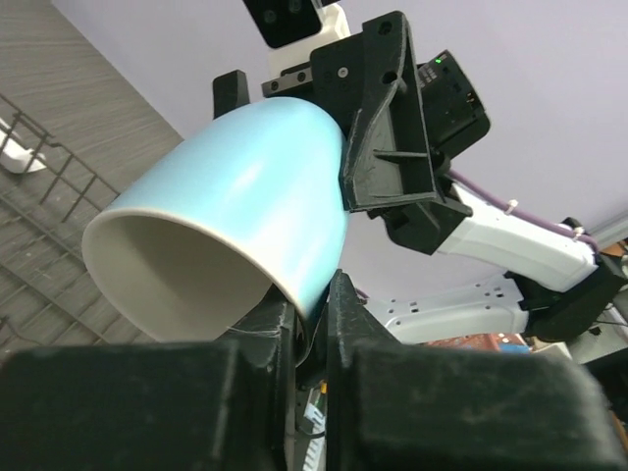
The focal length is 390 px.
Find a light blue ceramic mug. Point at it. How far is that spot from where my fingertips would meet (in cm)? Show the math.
Where the fingertips would meet: pixel (308, 280), depth ~ 14.9 cm
Light blue ceramic mug: pixel (238, 213), depth ~ 10.6 cm
Forward = object depth - fingertip depth = 10.6 - 14.9 = -4.3 cm
Right of the fingertips ~ -1.8 cm
Down from the fingertips ~ -2.3 cm
Distance = sqrt(forward**2 + right**2 + down**2) = sqrt((-4.3)**2 + (-1.8)**2 + (-2.3)**2) = 5.2 cm
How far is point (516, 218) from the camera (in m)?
0.38
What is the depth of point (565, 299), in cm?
41.3
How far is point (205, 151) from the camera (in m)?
0.12
